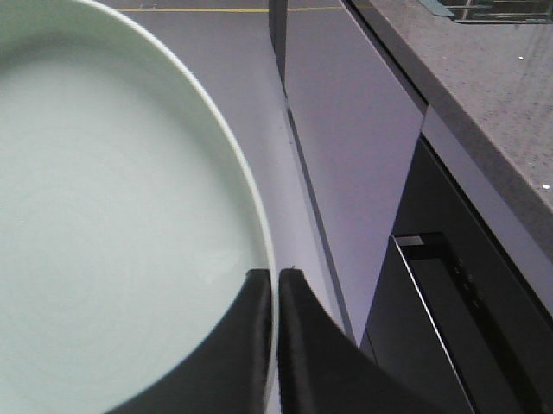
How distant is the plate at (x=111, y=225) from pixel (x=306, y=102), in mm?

about 1467 millimetres

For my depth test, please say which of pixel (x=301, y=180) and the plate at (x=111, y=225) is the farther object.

pixel (x=301, y=180)

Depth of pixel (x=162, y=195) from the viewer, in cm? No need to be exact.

about 15 centimetres

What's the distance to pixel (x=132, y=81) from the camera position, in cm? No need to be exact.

about 14 centimetres

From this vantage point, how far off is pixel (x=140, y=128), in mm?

about 147 millimetres

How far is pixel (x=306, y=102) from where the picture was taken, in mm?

about 1565 millimetres

